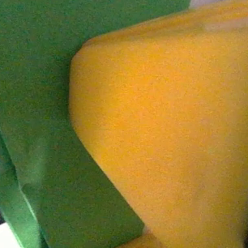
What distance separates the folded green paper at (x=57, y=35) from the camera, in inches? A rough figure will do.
The camera is 2 in from the folded green paper at (x=57, y=35).
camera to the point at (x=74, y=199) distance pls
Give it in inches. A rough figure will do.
Depth: 3 in.
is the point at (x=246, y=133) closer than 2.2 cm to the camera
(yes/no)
No.
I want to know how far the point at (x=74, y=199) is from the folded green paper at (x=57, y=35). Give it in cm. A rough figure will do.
Best guess: 3 cm.
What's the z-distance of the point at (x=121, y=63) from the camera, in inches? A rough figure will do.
That's 2 in.
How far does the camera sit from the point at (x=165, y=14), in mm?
Close to 67 mm.
